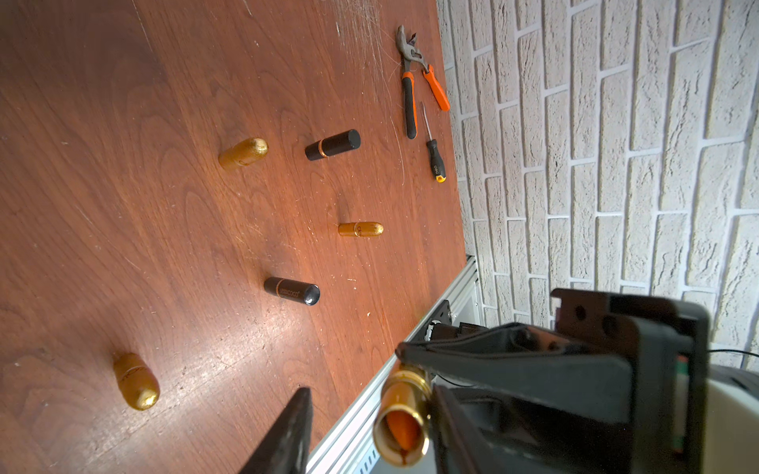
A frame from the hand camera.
1. As viewed from the wrist camera, by how much is the orange stick at [401, 429] above or below the gripper's line (cm)?
Roughly 0.5 centimetres down.
